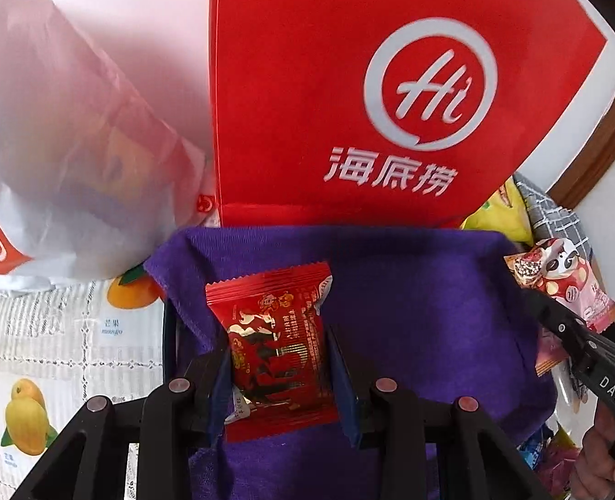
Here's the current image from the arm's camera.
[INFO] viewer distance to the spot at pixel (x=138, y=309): 18 cm
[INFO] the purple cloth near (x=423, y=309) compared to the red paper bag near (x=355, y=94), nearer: The red paper bag
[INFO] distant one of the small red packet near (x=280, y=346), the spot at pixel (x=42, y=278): The spot at pixel (x=42, y=278)
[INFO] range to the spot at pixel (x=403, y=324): 21 cm
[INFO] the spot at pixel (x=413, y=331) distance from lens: 21 cm
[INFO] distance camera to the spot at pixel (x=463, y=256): 26 cm
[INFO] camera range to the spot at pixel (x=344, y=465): 15 cm
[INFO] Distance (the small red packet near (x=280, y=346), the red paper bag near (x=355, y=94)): 12 cm
